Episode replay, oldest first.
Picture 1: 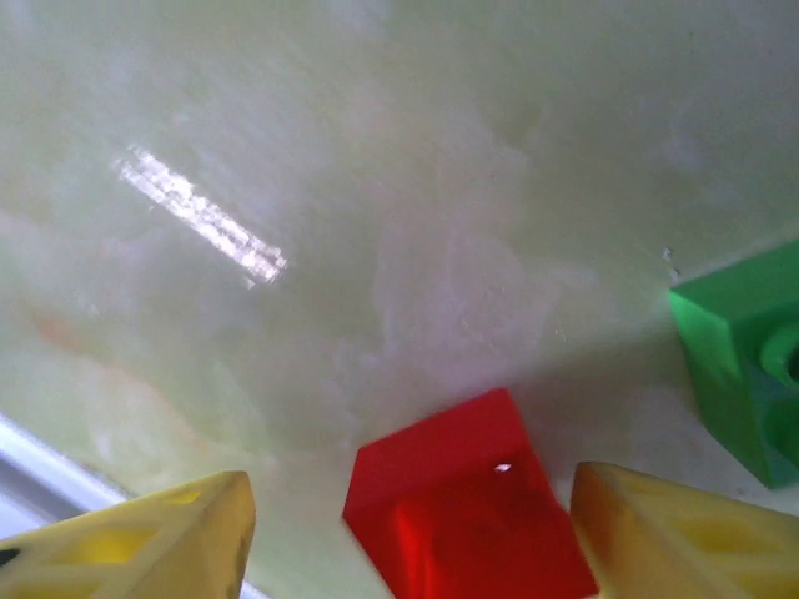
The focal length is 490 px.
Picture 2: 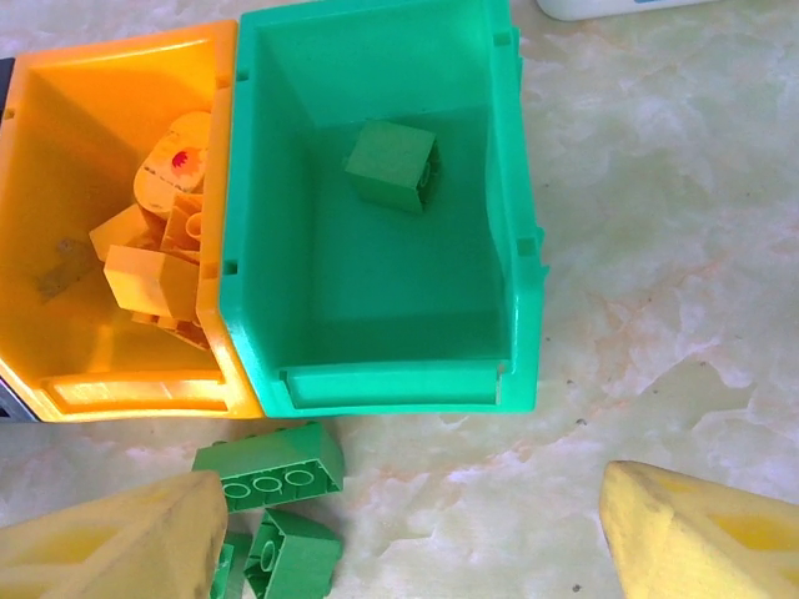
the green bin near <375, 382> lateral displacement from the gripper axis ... 0.014 m to the left.
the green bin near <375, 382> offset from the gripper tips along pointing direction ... 0.105 m.
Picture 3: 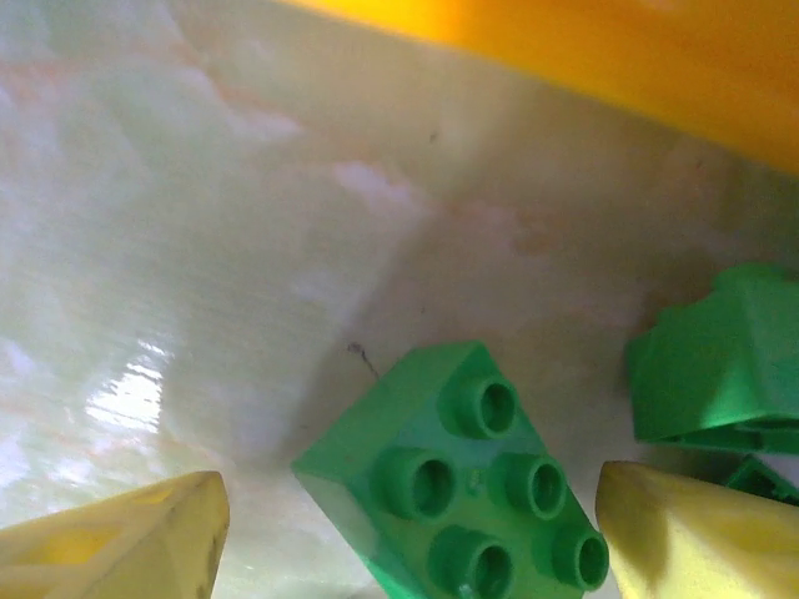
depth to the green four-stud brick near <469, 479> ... 0.072 m.
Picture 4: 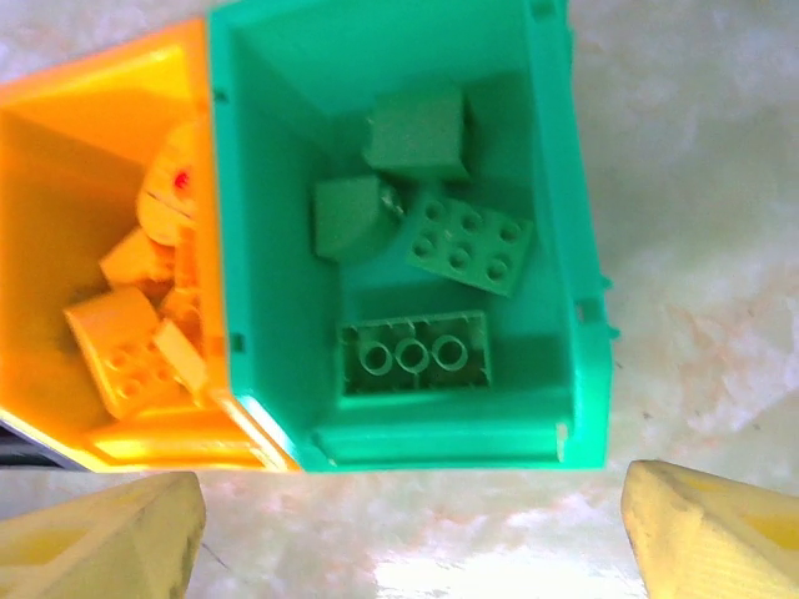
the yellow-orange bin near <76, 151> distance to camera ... 0.241 m.
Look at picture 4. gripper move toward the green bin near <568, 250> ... 0.044 m to the right, 0.028 m up and 0.059 m forward.
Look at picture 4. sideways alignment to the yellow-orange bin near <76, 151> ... 0.165 m to the left.
